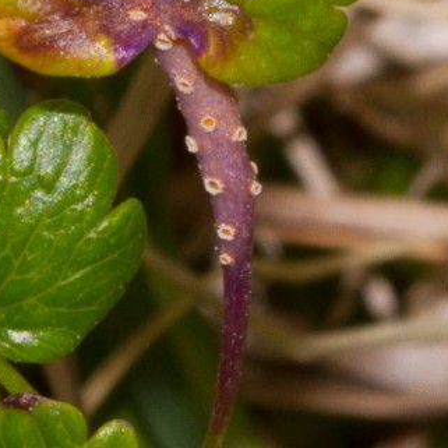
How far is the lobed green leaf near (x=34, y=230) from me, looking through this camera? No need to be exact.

6 centimeters

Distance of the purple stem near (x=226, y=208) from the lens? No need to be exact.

6 centimeters

